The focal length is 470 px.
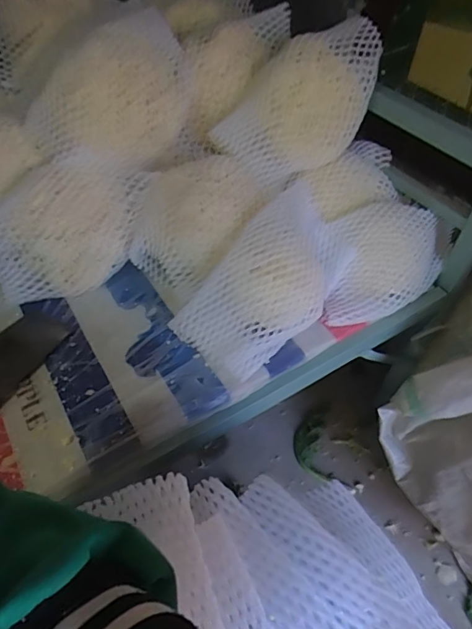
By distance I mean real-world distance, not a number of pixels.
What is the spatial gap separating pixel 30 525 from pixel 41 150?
550 mm

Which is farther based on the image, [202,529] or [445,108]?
[445,108]

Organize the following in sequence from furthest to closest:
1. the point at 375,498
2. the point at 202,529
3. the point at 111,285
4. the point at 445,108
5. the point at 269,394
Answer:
the point at 445,108 → the point at 375,498 → the point at 111,285 → the point at 269,394 → the point at 202,529

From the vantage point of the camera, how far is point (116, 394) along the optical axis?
1.845 feet

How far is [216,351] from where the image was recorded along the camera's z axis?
0.584 m

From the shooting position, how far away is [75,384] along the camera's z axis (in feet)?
1.863

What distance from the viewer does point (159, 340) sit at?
620 mm

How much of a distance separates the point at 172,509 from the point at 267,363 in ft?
0.831

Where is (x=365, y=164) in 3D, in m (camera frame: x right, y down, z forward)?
(0.200, -0.233, 0.725)

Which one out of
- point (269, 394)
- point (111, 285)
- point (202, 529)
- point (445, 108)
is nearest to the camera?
point (202, 529)

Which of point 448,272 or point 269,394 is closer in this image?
point 269,394

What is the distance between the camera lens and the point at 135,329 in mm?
626

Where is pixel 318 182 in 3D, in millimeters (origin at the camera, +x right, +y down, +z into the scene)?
(124, -197, 700)

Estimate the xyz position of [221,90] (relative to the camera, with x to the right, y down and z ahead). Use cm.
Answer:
(-2.1, -33.1, 69.1)

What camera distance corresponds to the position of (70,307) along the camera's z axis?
654 millimetres

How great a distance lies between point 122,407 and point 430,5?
4.004 ft

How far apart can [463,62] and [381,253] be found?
0.642 meters

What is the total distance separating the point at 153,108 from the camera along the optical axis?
643mm

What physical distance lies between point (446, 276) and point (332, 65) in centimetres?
34.6

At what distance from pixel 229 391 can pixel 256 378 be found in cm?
4.1

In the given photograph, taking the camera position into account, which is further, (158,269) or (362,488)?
(362,488)

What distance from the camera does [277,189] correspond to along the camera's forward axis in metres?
0.676

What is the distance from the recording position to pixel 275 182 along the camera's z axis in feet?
2.225
